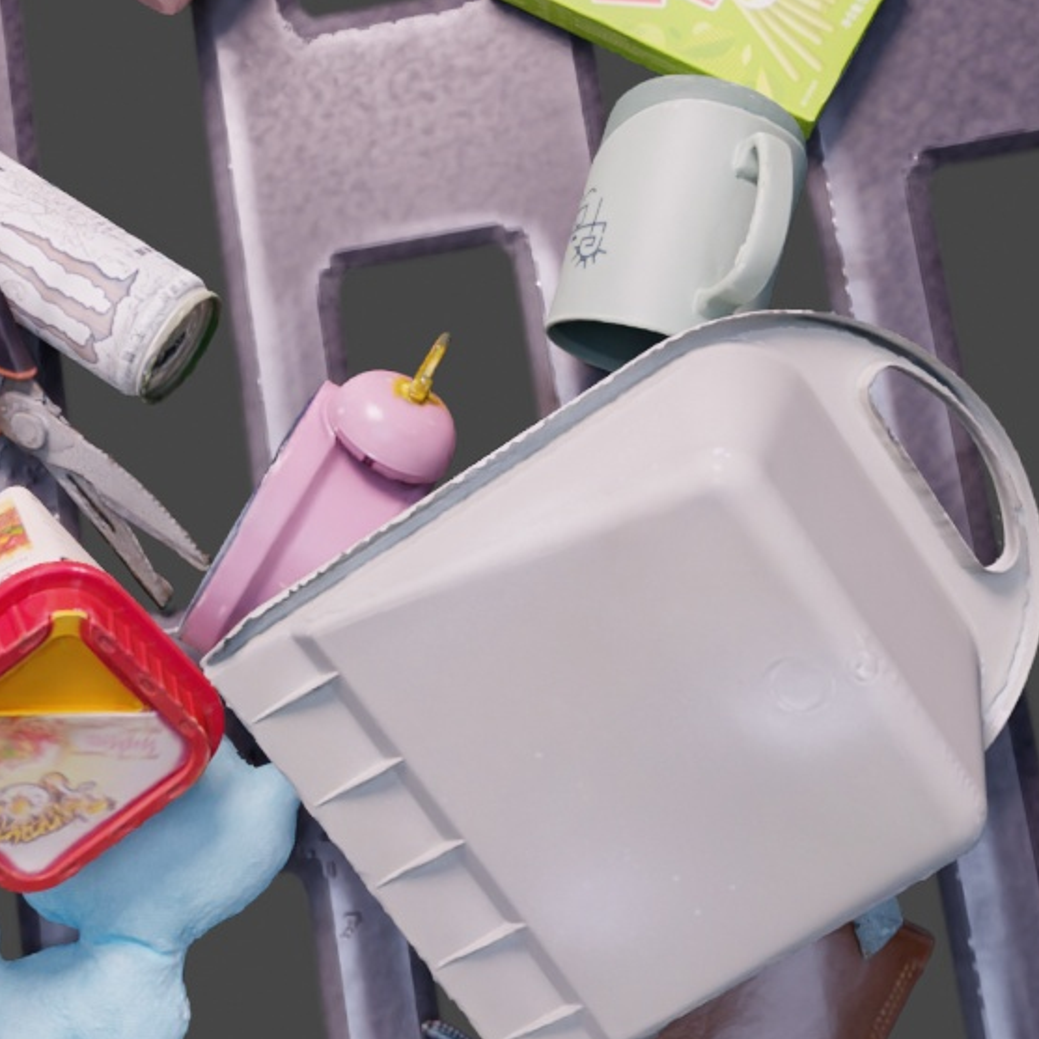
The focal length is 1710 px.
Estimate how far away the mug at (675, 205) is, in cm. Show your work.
Endpoints: (701, 76), (613, 370)
Real size ≈ 12.0 cm
Apparent size = √((701 - 613)² + (370 - 76)²) = 307 px
Depth = focal length · real size / apparent size = 1710 · 12.0 / 307 = 66.8 cm
